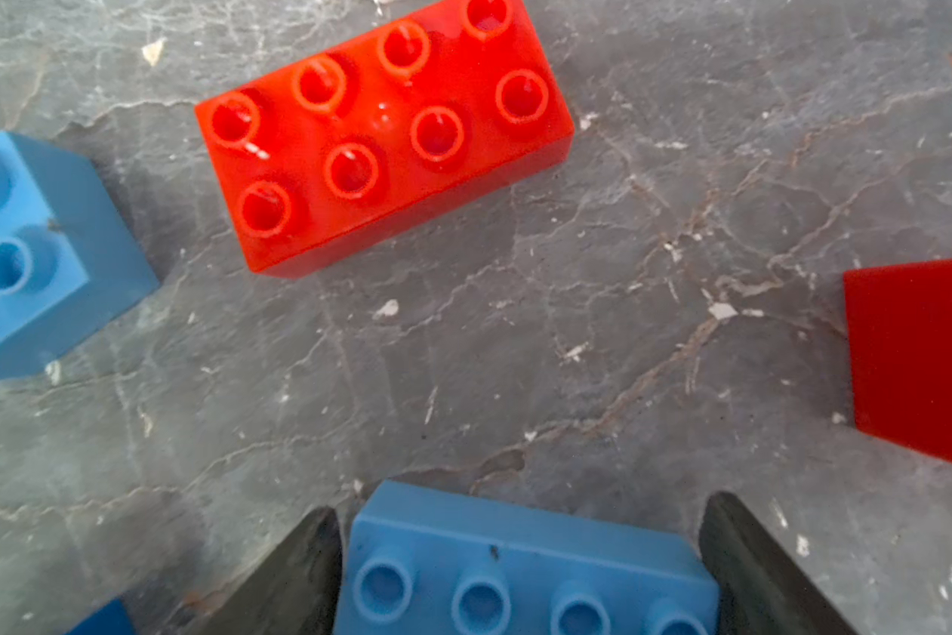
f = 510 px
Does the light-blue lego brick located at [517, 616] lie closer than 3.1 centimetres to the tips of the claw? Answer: yes
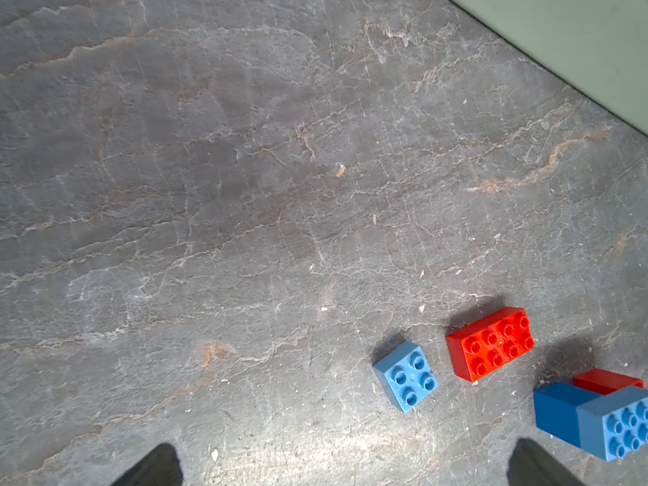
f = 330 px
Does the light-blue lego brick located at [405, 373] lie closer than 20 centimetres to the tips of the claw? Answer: yes
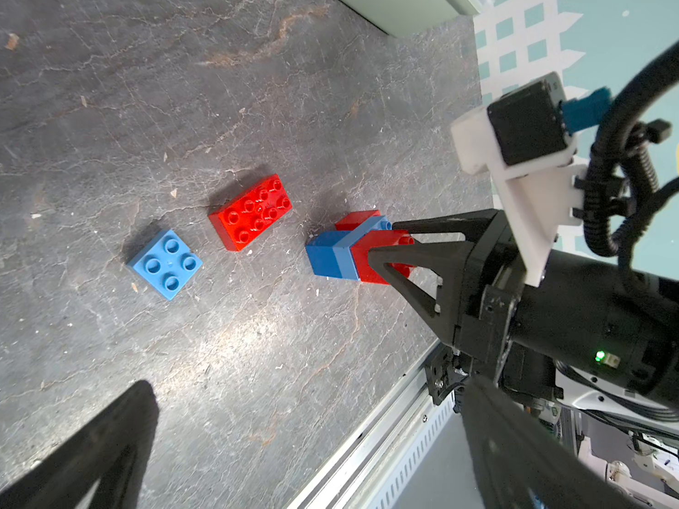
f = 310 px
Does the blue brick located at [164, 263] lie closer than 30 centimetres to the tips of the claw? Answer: yes
